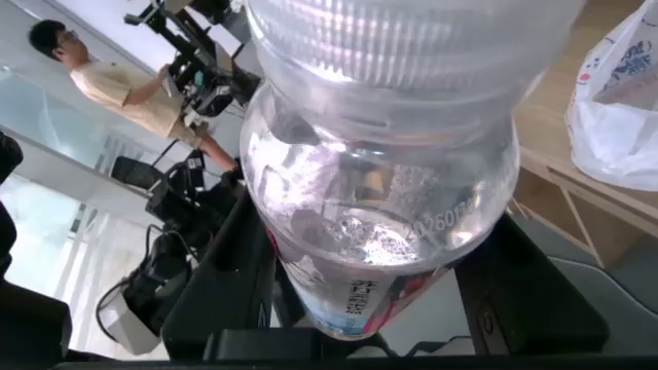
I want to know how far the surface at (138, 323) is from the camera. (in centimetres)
57.4 centimetres
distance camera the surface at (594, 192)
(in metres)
0.509 metres
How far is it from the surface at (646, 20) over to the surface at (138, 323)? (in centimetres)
86.9 centimetres
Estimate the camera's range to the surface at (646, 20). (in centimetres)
42.4 centimetres
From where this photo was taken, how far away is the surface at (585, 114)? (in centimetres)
43.1 centimetres
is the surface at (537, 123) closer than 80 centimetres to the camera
yes
